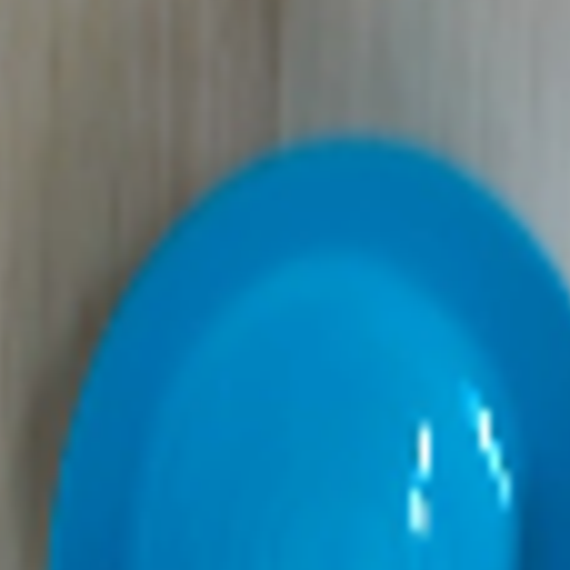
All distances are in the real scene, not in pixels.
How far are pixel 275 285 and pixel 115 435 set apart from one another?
0.140ft

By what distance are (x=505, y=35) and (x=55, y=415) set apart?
0.120 m

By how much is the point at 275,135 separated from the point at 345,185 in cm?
2.0

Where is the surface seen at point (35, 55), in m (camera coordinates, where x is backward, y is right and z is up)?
(-0.281, -0.054, 0.037)

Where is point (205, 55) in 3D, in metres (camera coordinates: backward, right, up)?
(-0.282, -0.017, 0.038)

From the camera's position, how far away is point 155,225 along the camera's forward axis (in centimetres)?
28.1

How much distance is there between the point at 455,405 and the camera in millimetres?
280

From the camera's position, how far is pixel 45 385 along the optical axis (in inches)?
10.94

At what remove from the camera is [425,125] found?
28.3 centimetres

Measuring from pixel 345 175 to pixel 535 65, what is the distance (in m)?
0.050

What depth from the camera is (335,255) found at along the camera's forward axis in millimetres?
278

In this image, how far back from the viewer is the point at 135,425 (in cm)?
27.5

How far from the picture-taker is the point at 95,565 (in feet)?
0.891

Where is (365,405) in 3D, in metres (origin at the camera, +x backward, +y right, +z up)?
(-0.282, 0.018, -0.021)

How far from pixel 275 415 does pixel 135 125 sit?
0.187ft

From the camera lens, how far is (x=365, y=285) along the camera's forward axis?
11.01 inches

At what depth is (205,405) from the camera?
0.279m

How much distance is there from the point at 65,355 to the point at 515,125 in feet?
0.356
